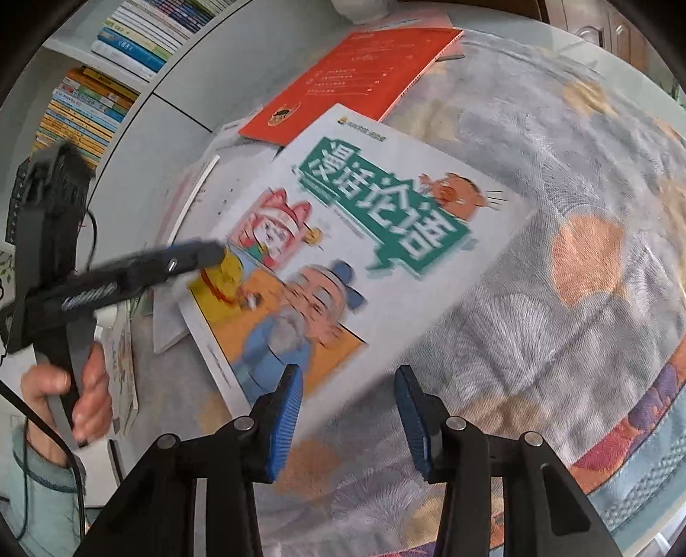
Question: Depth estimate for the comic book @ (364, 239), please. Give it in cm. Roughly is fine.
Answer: 14

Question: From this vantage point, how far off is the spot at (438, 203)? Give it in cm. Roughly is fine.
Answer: 13

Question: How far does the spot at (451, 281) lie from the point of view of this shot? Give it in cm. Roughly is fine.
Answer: 12

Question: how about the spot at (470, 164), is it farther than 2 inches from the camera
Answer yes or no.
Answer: yes

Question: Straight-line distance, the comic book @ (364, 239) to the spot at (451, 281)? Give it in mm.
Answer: 52

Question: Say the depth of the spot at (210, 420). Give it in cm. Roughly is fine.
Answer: 18

